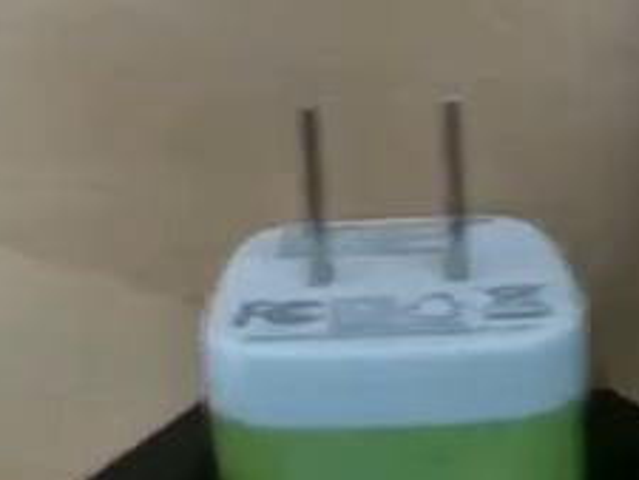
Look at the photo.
From where this photo was taken, how far away is the spot at (83, 367) in centimetres?
10.9 centimeters
How much farther off is the spot at (38, 413) than the green charger at (399, 472) in centimetres?
3.1 centimeters
quick q: the spot at (623, 467) under 4 centimeters from the cam? (Y/N)
N
distance from the spot at (83, 367) to the green charger at (399, 472) in centimetres?
4.5 centimeters
How far away from the viewer does the spot at (157, 75) sit in centimetres?
9.6 centimeters
Any idea how far the spot at (319, 444) is from the spot at (72, 328) in centimetres?
4.0 centimeters
distance camera the spot at (319, 444)
Measure in centimetres.
8.0 centimeters
